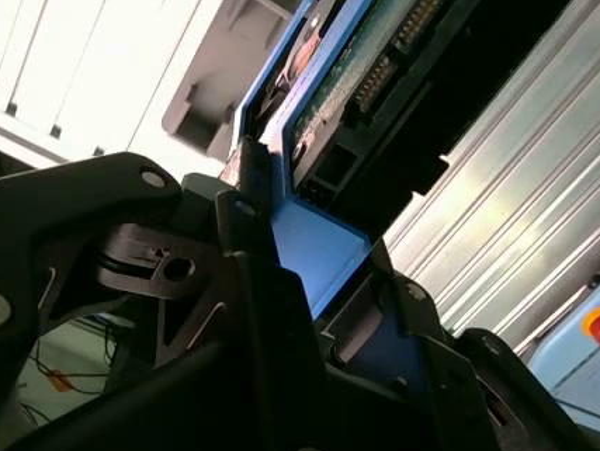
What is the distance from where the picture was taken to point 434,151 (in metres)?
0.123

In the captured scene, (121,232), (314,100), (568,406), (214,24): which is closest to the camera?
(121,232)

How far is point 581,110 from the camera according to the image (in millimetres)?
477

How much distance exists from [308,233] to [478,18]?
56mm

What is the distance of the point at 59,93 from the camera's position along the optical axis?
45.1cm

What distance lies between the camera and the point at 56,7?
41.7 centimetres

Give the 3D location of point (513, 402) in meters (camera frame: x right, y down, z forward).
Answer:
(0.042, 0.035, 0.112)

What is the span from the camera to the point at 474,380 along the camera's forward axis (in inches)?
3.98

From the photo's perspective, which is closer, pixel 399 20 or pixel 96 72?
pixel 399 20

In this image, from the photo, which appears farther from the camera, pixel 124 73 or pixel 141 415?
pixel 124 73

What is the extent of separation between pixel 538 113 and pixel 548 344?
0.230 metres

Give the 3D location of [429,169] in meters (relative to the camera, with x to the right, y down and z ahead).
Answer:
(0.028, -0.012, 0.125)

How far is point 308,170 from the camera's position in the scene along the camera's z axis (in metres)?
0.129

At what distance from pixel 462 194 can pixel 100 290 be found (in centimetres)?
45.1

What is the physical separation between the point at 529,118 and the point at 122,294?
1.468 ft

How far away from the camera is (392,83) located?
4.68 inches

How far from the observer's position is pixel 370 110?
0.122 metres

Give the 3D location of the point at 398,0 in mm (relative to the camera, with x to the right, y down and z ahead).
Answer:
(21, -49, 124)

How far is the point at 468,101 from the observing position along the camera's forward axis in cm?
11.7

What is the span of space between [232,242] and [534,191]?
0.469 meters

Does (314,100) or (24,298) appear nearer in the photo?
(24,298)

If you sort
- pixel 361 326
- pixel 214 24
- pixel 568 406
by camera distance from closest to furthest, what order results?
1. pixel 361 326
2. pixel 214 24
3. pixel 568 406

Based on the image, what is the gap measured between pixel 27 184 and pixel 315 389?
57 millimetres
